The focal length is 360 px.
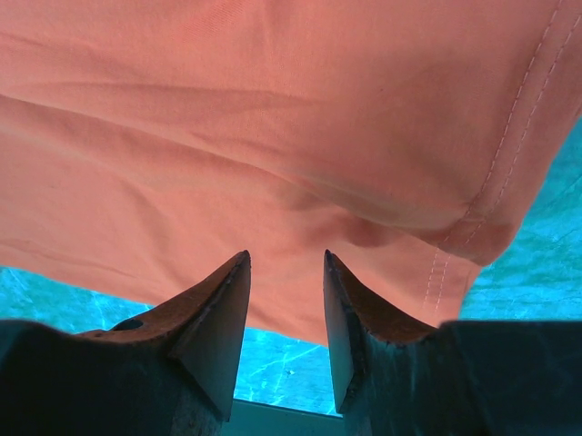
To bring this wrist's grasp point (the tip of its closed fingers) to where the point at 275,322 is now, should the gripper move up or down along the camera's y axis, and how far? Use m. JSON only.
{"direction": "down", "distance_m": 0.051}

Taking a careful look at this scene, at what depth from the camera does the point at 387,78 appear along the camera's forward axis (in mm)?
112

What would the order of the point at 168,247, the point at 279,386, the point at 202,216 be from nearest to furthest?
the point at 202,216 < the point at 168,247 < the point at 279,386

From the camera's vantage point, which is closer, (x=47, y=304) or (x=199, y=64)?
(x=199, y=64)

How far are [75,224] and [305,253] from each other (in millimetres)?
144

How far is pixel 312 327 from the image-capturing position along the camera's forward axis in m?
0.22

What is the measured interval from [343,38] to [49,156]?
15.9 centimetres

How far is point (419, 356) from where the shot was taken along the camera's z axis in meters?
0.04

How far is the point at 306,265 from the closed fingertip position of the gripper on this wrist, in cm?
3.8

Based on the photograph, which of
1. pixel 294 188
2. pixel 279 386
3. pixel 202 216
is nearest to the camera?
pixel 294 188

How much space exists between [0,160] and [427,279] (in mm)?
229

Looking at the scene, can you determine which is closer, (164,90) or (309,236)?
(164,90)

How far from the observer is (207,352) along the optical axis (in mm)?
83

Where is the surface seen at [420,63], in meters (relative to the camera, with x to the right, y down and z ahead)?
(0.037, -0.046, 0.107)

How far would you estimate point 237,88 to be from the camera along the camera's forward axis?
0.13 m

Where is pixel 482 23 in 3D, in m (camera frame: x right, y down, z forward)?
(0.052, -0.054, 0.100)

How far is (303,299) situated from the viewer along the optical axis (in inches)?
8.09

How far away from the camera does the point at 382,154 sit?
127 mm

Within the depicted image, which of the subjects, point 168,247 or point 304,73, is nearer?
point 304,73

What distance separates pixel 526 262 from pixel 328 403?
0.708 ft

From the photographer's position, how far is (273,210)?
0.17 m

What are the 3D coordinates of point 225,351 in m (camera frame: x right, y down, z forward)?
(-0.021, 0.038, 0.101)

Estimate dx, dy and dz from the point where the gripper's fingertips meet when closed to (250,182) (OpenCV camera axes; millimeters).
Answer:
(-15, -33, 7)

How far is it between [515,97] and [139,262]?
0.21m

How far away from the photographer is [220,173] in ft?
0.51

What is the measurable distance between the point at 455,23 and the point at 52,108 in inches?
6.49

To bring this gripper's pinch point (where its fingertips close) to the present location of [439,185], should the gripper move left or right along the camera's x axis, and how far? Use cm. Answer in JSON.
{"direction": "right", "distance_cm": 5.5}
